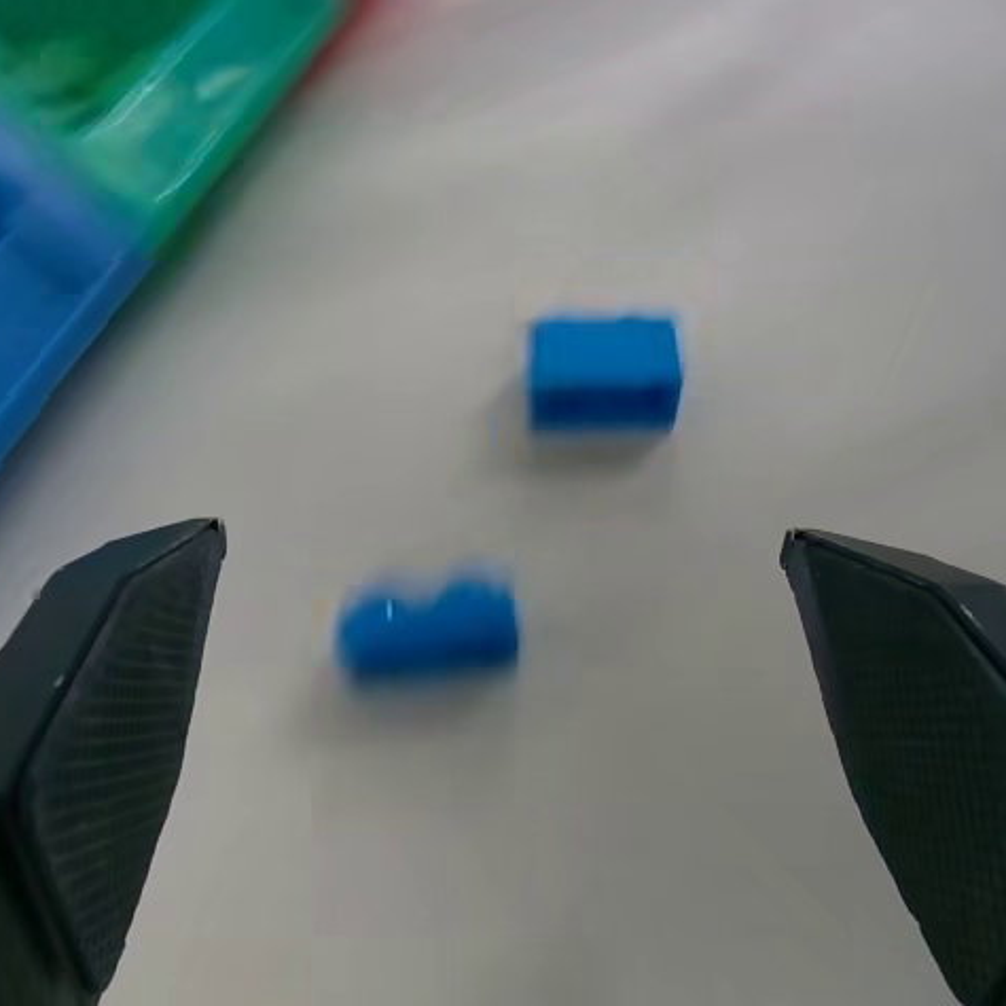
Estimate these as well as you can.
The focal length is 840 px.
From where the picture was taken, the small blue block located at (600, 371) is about 17.8 cm away.
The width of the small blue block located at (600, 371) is 3.2 cm.
